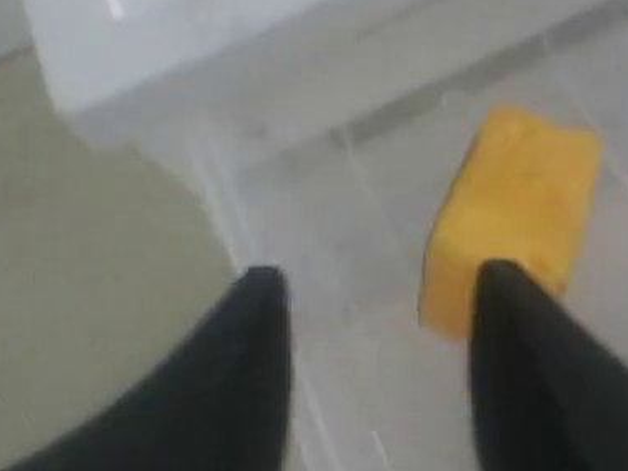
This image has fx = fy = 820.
The point at x=65, y=130 is at a depth of 49 cm.
Looking at the point at x=109, y=125 and the point at x=55, y=352, what sits nearer the lens is the point at x=109, y=125.
The picture puts the point at x=45, y=333 at a depth of 45 cm.
Along the camera's viewing axis, the point at x=262, y=411 is 10 cm out.
